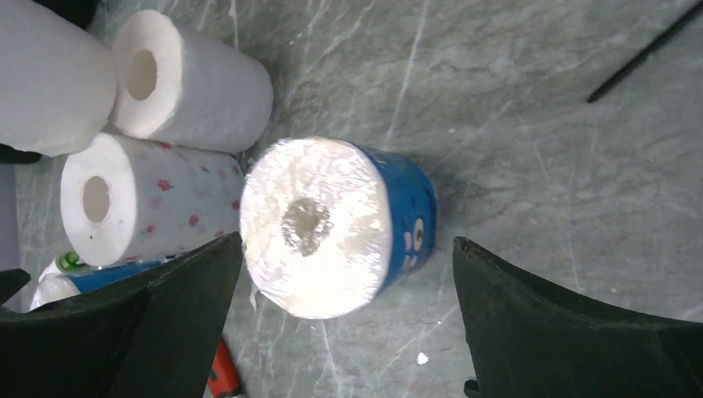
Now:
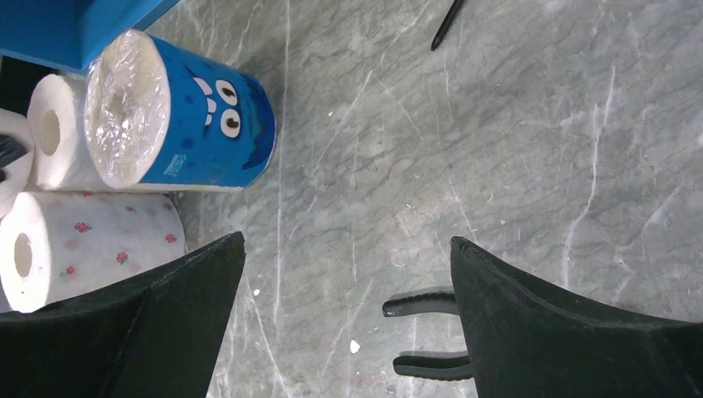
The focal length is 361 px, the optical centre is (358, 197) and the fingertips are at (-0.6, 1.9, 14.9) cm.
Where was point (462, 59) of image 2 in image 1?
[618, 121]
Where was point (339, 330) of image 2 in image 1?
[409, 340]
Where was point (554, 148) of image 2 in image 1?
[691, 238]
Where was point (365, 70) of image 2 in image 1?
[503, 98]
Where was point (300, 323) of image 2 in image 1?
[367, 323]
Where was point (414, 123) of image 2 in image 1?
[545, 170]
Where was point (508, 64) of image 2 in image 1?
[668, 142]
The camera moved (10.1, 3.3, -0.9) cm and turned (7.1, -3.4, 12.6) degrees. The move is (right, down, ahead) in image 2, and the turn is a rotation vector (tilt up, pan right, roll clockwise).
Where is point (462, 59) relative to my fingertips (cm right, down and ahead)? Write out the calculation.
Same point in image 1: (618, 121)
Lens distortion: small
Corrected for the turn = (618, 121) rotated by (-7.1, 3.4, -12.6) degrees = (625, 106)
Disparity in x = 625 − 462 = 163 px
Pixels from centre = 625 − 358 = 267 px
Depth = (focal length × move right − pixels from centre × move ahead) / disparity = (361 × 10.1 − 267 × (-0.9)) / 163 = (3646.1 − (-240.3)) / 163 = 3886.4 / 163 = 23.8 cm
Right of the camera = (x − centre x) × depth / focal length = (462 − 358) × 23.8 / 361 = 6.9 cm
Down from the camera = (y − centre y) × depth / focal length = (59 − 197) × 23.8 / 361 = -9.1 cm
From the fingertips = (right, down, depth) − fingertips = (6.9, -9.1, 23.8) − (-0.6, 1.9, 14.9) = (7.5, -11.0, 8.9) cm
Between the fingers? no
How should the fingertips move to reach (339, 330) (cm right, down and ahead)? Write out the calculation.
Same point in image 1: (409, 340)
Lens distortion: small
Corrected for the turn = (409, 340) rotated by (-7.1, 3.4, -12.6) degrees = (472, 378)
Disparity in x = 472 − 339 = 133 px
Pixels from centre = 472 − 358 = 114 px
Depth = (focal length × move right − pixels from centre × move ahead) / disparity = (361 × 10.1 − 114 × (-0.9)) / 133 = (3646.1 − (-102.6)) / 133 = 3748.7 / 133 = 28.2 cm
Right of the camera = (x − centre x) × depth / focal length = (339 − 358) × 28.2 / 361 = -1.5 cm
Down from the camera = (y − centre y) × depth / focal length = (330 − 197) × 28.2 / 361 = 10.4 cm
From the fingertips = (right, down, depth) − fingertips = (-1.5, 10.4, 28.2) − (-0.6, 1.9, 14.9) = (-0.9, 8.5, 13.3) cm
Between the fingers? no
